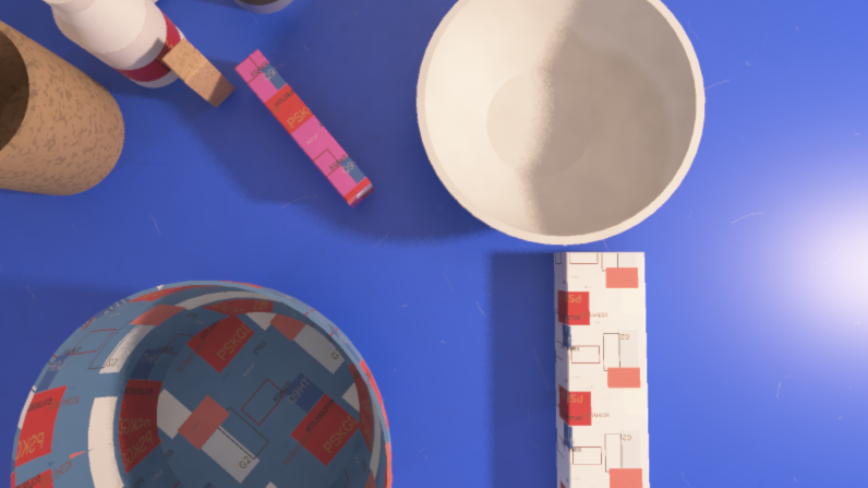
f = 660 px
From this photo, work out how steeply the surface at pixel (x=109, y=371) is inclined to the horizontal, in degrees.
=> 79
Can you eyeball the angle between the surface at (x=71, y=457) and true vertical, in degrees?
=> 8
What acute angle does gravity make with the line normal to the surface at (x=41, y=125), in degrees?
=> 90
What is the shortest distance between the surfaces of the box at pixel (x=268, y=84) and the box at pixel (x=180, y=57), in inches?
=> 0.4
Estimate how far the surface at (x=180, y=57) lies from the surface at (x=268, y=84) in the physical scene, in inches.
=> 2.1
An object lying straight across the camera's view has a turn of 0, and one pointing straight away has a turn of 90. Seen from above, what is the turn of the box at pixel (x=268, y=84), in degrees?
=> 50
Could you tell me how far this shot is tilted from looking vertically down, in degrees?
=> 3
